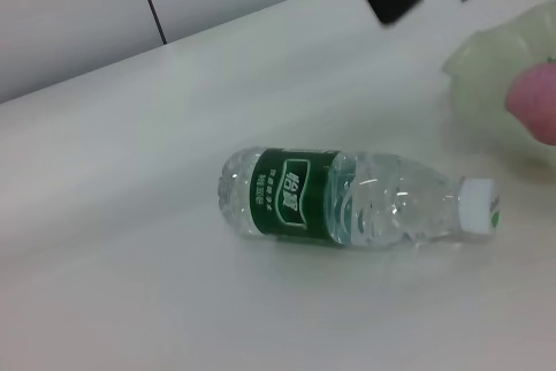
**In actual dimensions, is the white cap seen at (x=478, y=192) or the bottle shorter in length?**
The white cap.

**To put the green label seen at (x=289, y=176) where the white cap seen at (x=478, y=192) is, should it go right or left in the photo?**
Right.

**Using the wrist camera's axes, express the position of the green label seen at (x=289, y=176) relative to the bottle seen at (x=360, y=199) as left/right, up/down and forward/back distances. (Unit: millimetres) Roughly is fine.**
Left 43 millimetres, up 13 millimetres, forward 17 millimetres.

